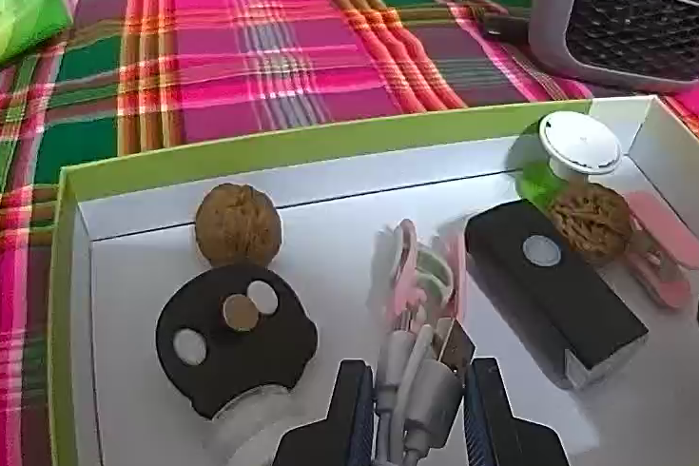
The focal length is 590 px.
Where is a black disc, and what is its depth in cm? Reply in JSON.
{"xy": [237, 340], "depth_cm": 15.1}
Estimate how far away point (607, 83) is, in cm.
30.5
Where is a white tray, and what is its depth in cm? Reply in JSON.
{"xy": [693, 419], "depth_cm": 17.3}
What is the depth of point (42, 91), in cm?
23.9
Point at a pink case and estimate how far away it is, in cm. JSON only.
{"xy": [417, 272], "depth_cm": 17.9}
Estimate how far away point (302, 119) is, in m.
0.247
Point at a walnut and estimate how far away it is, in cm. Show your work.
Position in the image: (239, 224)
Endpoints: (194, 224), (281, 224)
Span in pixels = 281 - 194 = 87 px
Actual span ≈ 2.7 cm
Depth = focal length · actual span / span in pixels = 590 · 2.7 / 87 = 18.3 cm
